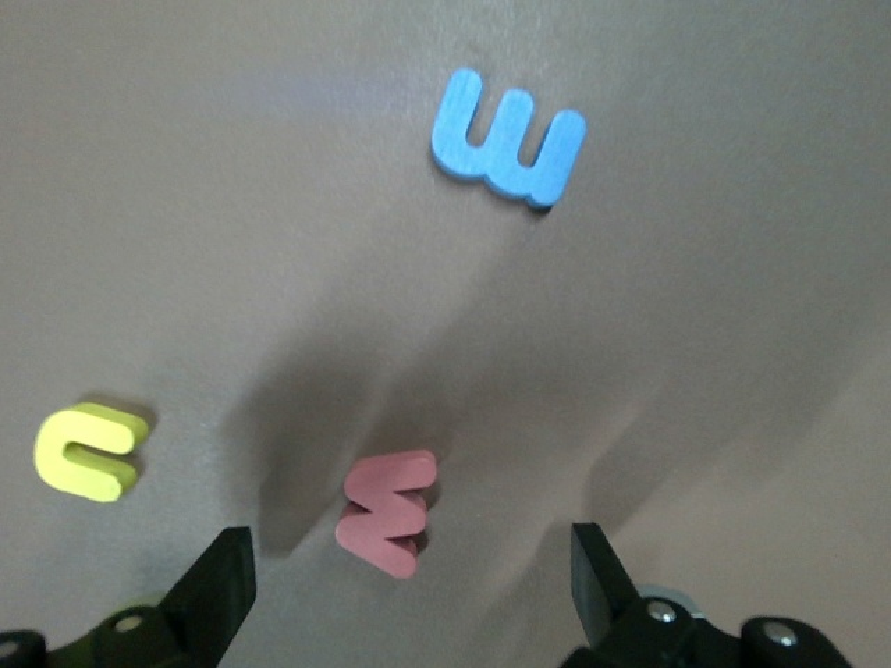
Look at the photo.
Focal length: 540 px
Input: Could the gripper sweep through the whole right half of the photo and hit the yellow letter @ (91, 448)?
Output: no
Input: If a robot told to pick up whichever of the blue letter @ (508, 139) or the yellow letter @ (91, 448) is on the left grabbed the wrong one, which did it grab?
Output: the blue letter
